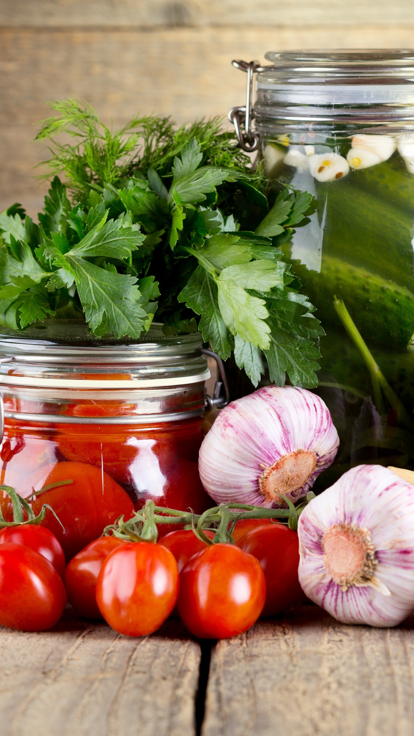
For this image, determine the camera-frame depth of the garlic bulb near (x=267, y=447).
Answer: Looking through the camera, the garlic bulb near (x=267, y=447) is about 45.2 centimetres away.
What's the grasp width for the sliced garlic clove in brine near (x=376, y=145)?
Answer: Width-wise, the sliced garlic clove in brine near (x=376, y=145) comes in at 1.3 centimetres.
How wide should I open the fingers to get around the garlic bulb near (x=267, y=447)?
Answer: Side to side, the width of the garlic bulb near (x=267, y=447) is about 5.9 centimetres.
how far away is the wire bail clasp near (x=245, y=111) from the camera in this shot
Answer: Along the camera's viewing axis, the wire bail clasp near (x=245, y=111) is 51.7 centimetres out.
